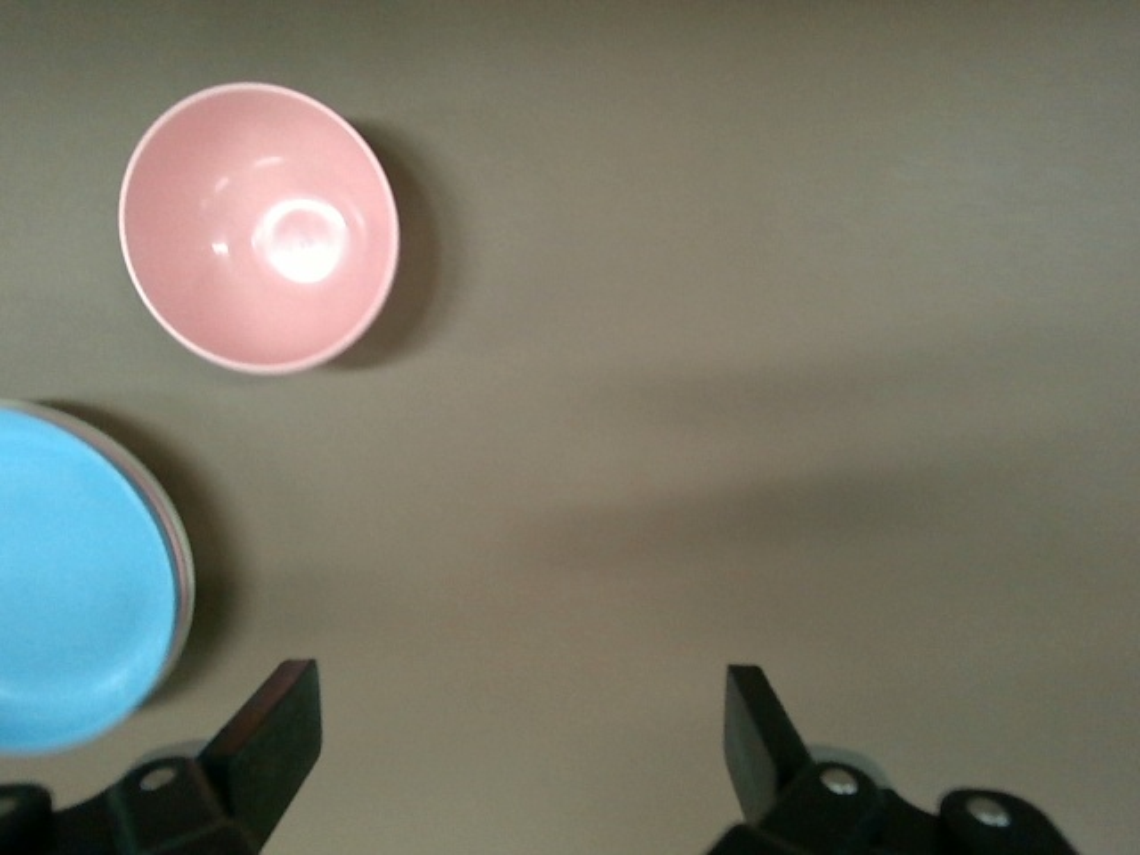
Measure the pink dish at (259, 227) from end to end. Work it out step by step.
Real span ~ 13.7 cm
Edge pixels: (259, 84), (259, 373)
Apparent span = 373 - 84 = 289 px
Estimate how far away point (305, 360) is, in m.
0.343
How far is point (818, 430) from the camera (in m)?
0.399
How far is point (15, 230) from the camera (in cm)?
38.5
